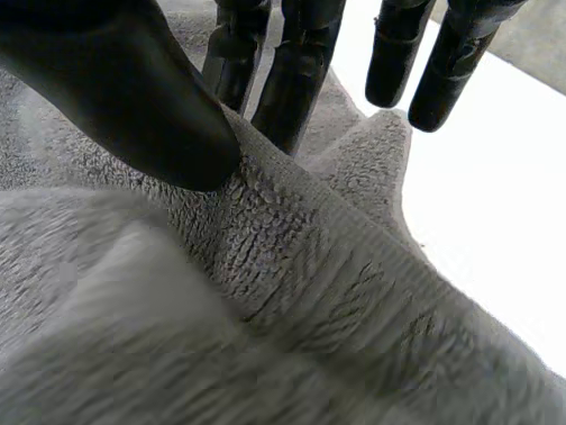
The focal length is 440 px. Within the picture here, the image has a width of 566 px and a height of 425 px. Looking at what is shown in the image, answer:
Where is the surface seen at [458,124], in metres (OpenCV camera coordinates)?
(0.163, -0.082, 0.425)

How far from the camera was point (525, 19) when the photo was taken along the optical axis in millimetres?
576

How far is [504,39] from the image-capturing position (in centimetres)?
59.8

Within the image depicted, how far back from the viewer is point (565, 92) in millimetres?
566

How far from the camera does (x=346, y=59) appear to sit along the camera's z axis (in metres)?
0.47

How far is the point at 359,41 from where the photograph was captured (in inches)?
20.23

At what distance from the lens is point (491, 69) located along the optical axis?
0.56 meters

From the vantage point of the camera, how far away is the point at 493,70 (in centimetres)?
55.6

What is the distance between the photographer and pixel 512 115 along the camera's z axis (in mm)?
473

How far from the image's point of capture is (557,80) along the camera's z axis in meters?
0.57
